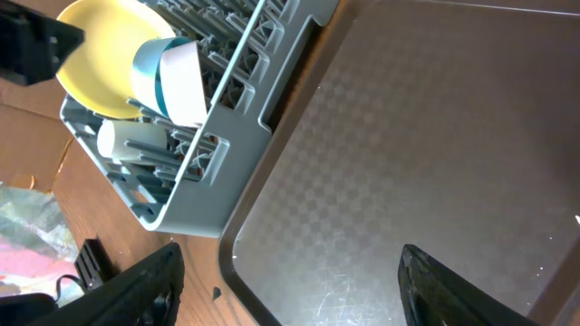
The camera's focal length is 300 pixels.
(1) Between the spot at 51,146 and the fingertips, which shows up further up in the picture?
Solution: The spot at 51,146.
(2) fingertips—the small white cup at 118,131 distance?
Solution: Approximately 435mm.
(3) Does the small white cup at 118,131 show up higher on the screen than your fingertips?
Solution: Yes.
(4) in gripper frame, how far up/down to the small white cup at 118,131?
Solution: 70mm down.
